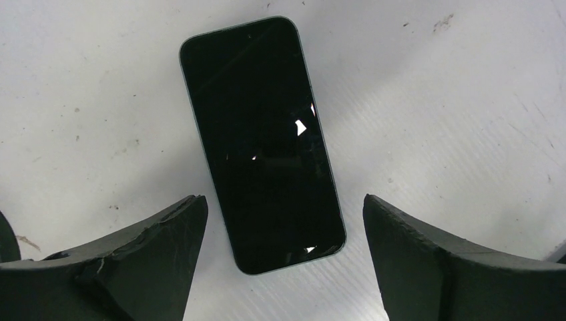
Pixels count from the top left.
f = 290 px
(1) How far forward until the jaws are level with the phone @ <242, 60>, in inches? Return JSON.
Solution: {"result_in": 3}
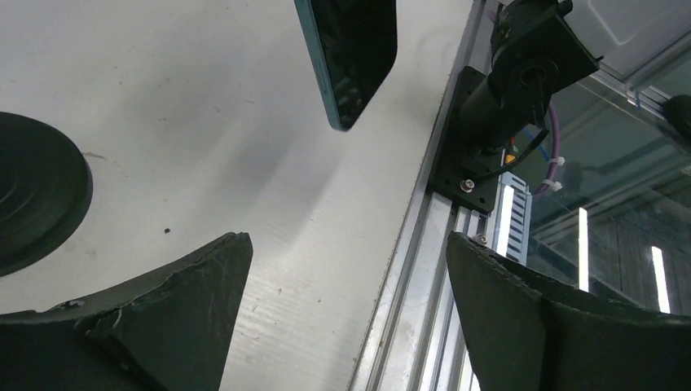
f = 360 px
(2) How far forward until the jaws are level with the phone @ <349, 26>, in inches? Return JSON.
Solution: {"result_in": 3}
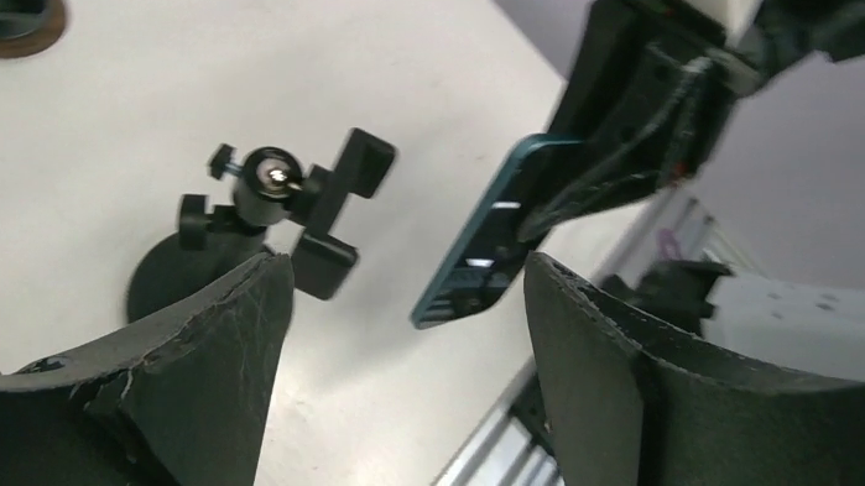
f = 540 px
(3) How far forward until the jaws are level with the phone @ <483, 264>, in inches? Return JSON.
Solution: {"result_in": 3}
